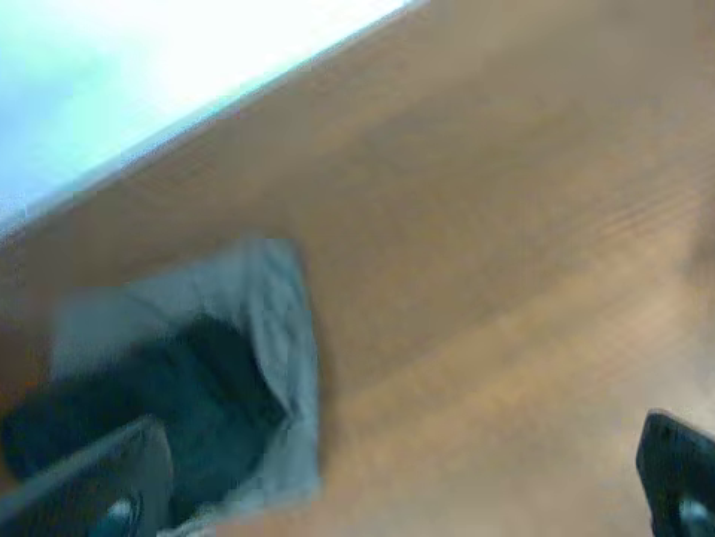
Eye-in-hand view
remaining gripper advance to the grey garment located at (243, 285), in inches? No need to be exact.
Around 14 in.

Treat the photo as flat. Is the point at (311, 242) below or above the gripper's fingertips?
Above.

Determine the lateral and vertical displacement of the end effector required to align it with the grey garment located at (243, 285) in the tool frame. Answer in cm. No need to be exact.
Left by 17 cm, down by 16 cm.

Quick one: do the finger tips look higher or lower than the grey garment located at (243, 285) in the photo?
Lower.

